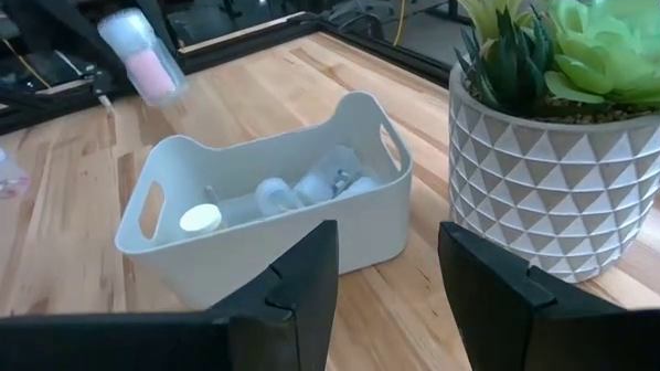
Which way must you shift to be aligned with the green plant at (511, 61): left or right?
right
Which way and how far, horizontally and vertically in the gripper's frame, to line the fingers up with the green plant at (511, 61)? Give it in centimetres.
right: 7 centimetres / up: 5 centimetres
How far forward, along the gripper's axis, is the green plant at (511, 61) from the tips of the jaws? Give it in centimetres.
roughly 9 centimetres
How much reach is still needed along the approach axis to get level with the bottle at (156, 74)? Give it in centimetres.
roughly 16 centimetres
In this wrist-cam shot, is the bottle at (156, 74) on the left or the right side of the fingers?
left
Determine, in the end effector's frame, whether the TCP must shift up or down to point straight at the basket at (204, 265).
down
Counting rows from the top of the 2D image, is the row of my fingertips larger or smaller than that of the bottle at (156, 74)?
larger
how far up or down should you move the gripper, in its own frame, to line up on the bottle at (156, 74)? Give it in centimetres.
up: 3 centimetres
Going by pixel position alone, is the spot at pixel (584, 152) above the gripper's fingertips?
yes
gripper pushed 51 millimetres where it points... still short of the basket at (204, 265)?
yes
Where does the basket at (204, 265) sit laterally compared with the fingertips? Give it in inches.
left: 4 inches
